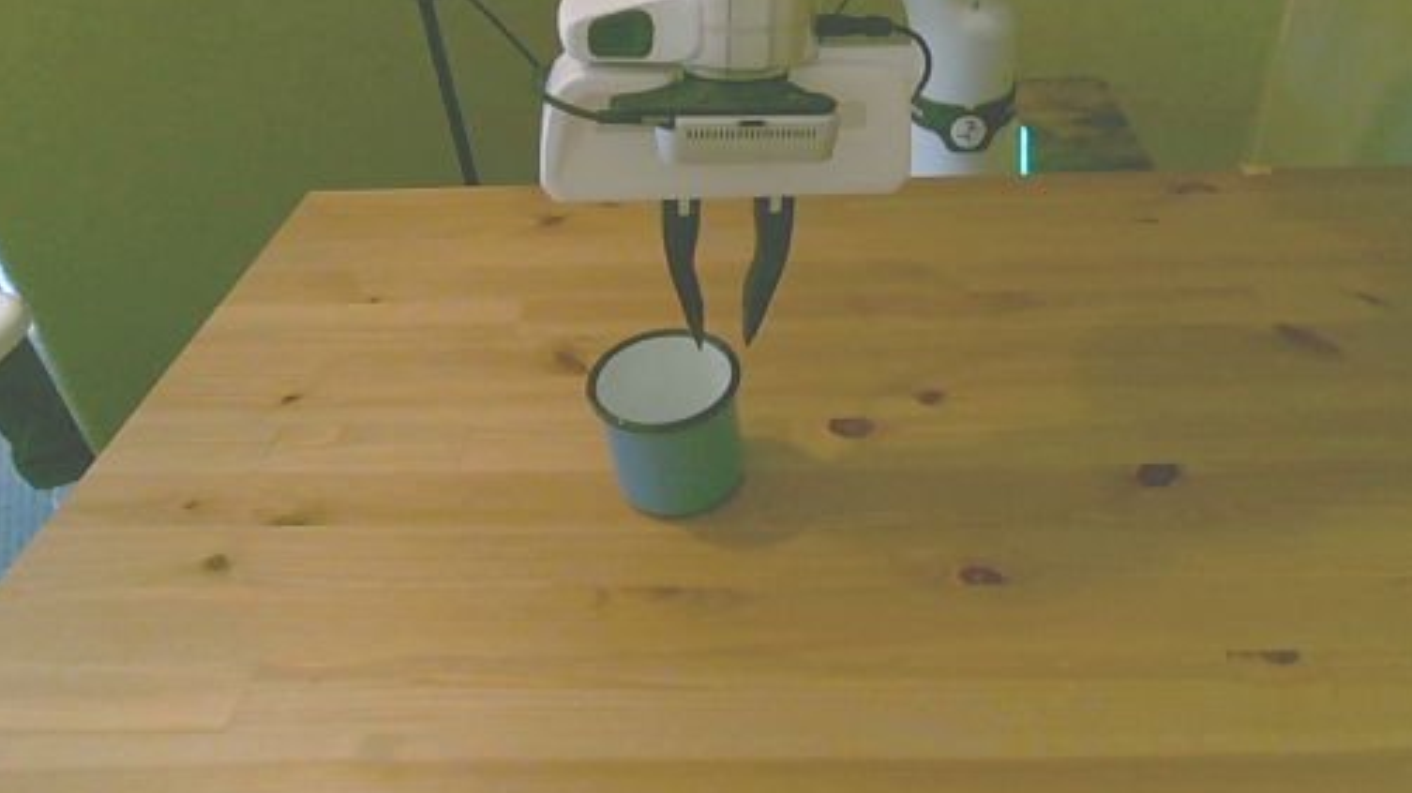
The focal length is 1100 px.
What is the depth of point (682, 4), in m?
0.521
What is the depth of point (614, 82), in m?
0.545
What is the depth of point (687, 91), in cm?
56.2
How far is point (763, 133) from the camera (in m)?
0.581
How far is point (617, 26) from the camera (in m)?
0.526
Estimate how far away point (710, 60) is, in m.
0.534
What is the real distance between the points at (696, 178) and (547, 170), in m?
0.077
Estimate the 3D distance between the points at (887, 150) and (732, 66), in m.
0.109
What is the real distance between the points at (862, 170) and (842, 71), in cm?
5.8
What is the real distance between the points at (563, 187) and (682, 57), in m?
0.097
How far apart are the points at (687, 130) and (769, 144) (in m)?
0.044
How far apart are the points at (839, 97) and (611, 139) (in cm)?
12.1
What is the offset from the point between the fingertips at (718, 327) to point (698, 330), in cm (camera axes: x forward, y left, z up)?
-1.5, 1.0, -0.1
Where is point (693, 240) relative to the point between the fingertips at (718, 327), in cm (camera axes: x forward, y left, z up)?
-4.2, 1.1, 5.1
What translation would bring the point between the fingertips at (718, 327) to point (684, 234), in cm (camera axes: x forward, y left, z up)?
-4.4, 1.5, 5.4
